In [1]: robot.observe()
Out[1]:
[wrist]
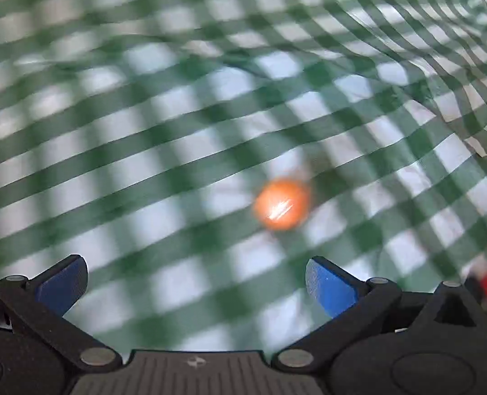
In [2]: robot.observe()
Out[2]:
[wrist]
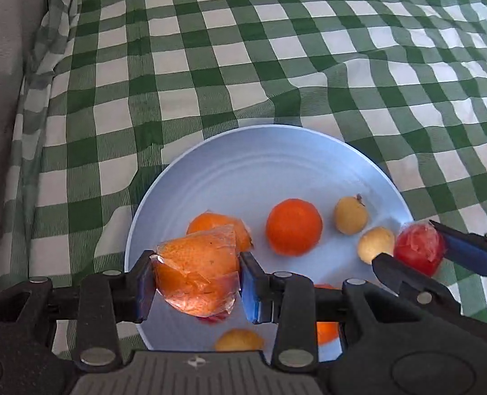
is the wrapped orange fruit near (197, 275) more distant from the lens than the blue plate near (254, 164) No
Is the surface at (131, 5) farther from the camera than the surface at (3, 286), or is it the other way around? surface at (131, 5)
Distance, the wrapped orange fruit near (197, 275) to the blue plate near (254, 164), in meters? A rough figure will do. 0.14
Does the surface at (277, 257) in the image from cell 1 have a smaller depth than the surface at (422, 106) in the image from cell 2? Yes
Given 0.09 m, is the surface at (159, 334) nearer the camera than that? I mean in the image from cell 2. No
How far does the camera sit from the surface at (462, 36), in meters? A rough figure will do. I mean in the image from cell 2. 0.35
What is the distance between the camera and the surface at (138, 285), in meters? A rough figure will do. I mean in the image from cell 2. 0.10
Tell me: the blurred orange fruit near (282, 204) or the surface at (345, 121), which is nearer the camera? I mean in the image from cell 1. blurred orange fruit near (282, 204)
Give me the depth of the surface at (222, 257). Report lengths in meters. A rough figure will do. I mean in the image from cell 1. 0.26
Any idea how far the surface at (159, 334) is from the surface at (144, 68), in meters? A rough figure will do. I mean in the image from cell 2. 0.24
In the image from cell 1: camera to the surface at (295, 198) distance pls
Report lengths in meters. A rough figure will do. 0.26
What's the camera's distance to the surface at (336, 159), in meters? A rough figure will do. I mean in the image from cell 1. 0.30
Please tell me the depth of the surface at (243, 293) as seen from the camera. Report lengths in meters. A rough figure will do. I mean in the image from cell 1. 0.24
